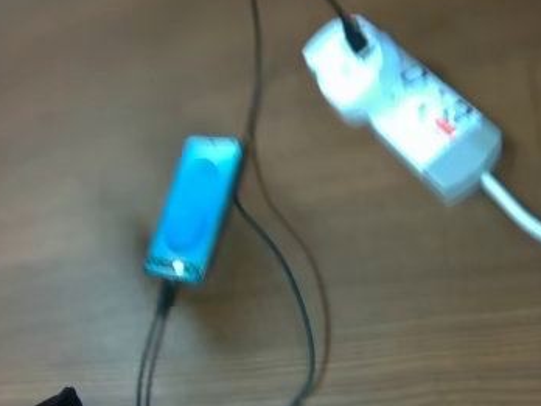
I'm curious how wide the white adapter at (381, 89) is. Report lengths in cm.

Just about 7.1 centimetres.

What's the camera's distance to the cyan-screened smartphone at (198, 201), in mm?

The cyan-screened smartphone at (198, 201) sits about 489 millimetres away.

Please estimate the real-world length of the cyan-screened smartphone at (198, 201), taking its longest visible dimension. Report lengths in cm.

Approximately 14.7 centimetres.

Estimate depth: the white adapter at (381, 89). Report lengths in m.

About 0.420 metres.

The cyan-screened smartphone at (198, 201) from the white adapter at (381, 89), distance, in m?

Best guess: 0.204 metres.

